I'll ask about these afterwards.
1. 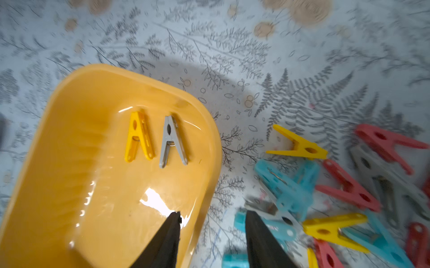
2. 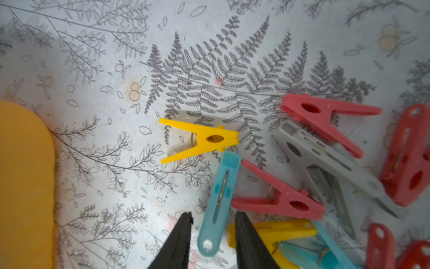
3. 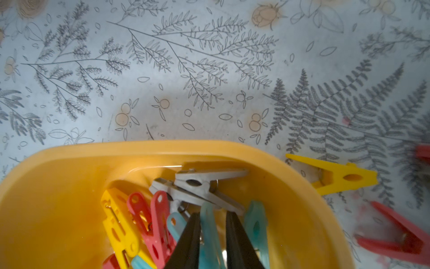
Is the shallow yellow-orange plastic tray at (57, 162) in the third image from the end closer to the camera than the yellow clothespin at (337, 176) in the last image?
Nope
